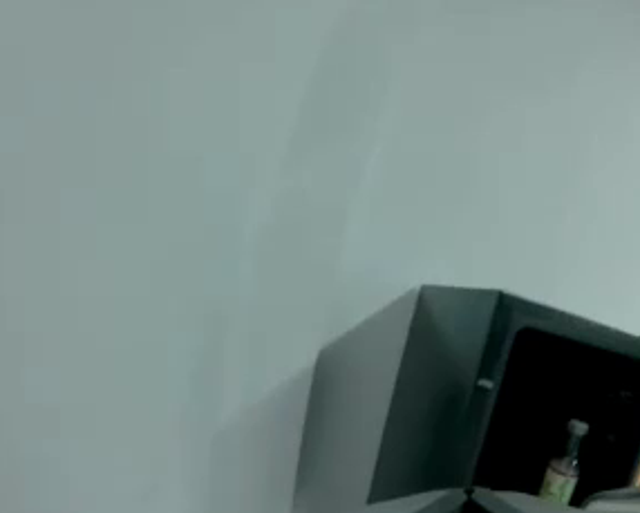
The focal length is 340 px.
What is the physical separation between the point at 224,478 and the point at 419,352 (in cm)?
45.5

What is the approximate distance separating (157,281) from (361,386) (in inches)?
16.86

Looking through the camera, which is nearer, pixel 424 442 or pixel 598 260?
pixel 424 442

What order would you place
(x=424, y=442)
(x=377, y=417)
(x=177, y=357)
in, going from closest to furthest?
(x=424, y=442) < (x=177, y=357) < (x=377, y=417)

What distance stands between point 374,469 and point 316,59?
0.845 m

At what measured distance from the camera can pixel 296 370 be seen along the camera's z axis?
0.621 metres

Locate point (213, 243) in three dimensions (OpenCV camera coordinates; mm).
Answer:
(-178, -24, 609)

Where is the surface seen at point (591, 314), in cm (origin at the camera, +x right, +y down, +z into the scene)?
(67.5, 12.6, 65.8)

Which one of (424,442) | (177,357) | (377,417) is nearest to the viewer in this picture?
(424,442)

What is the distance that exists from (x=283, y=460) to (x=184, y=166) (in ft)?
1.795

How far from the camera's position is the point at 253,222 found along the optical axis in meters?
0.621

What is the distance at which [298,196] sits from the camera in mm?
631

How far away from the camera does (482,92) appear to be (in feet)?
2.270

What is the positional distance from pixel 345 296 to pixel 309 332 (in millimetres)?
111

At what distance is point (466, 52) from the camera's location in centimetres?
69.5

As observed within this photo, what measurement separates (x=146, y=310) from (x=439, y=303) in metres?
0.493

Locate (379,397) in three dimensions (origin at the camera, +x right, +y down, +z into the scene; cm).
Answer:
(11.2, 29.8, 67.9)

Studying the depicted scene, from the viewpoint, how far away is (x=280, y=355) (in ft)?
2.038

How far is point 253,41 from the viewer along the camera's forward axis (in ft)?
1.963

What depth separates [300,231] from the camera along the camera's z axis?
630mm

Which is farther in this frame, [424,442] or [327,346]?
[327,346]

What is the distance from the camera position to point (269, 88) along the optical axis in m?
0.616
